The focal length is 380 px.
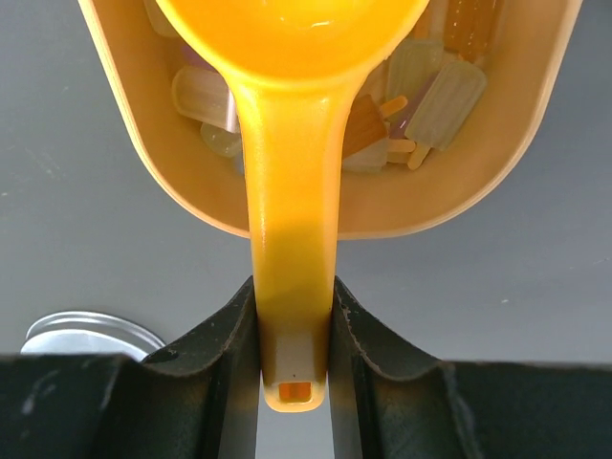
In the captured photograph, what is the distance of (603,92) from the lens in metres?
0.13

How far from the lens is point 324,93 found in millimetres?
81

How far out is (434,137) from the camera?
117mm

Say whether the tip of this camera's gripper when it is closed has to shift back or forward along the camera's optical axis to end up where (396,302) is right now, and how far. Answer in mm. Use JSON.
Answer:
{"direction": "forward", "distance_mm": 51}

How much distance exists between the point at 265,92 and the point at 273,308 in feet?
0.19

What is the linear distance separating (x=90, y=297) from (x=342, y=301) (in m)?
0.15

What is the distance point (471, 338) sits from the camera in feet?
0.72

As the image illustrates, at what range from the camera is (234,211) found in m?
0.12

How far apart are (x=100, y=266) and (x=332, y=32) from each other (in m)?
0.16

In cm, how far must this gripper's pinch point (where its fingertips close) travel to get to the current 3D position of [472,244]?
8.6

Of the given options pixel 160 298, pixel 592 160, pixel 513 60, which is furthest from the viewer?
pixel 160 298

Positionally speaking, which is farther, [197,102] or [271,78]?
[197,102]

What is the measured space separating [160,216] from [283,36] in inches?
4.29

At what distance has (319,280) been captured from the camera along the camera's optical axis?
10.5 cm

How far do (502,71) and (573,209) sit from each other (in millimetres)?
91

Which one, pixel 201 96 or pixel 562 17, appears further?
pixel 201 96

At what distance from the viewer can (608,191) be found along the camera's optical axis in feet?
0.51

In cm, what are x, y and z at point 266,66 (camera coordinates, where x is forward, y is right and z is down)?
(7.7, -0.8, -3.4)

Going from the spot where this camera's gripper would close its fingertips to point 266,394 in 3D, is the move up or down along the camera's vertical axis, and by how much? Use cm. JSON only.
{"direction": "down", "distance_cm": 3.4}

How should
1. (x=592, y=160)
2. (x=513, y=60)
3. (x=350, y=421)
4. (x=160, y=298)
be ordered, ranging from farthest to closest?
(x=160, y=298) > (x=592, y=160) > (x=513, y=60) > (x=350, y=421)

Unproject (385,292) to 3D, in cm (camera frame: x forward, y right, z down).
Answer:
(19.4, 4.1, 3.1)

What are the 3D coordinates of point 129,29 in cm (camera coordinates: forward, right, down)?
(9.0, -4.3, -5.0)

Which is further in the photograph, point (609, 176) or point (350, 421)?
point (609, 176)

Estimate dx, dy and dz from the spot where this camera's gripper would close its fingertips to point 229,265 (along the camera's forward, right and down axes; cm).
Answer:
(3.3, -3.4, -0.4)

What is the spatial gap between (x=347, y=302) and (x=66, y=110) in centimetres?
12.0

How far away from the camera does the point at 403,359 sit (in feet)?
0.24

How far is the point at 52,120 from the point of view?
13.5 centimetres
